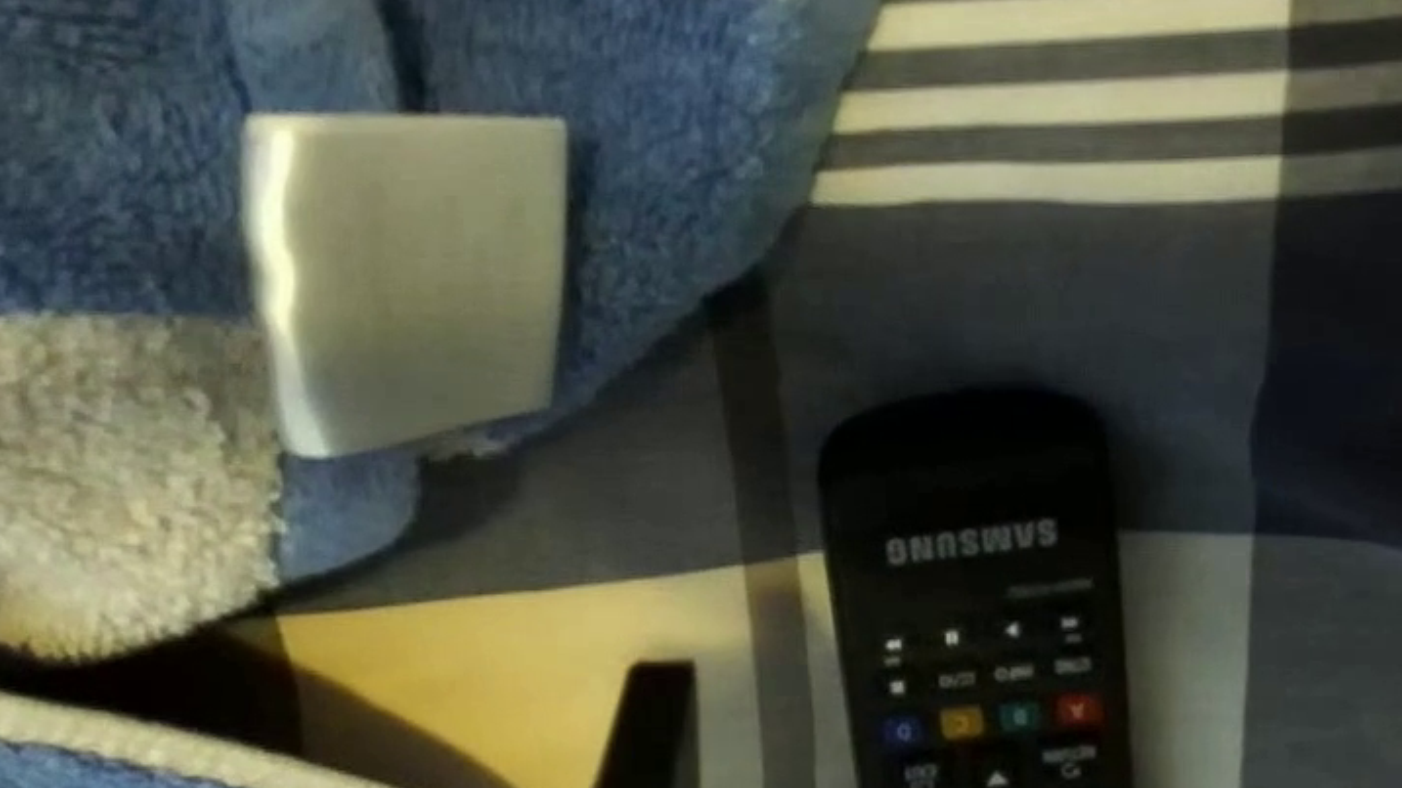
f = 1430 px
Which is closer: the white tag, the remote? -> the white tag
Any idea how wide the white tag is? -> 1.3 inches
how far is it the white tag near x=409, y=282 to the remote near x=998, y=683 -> 4.1 inches
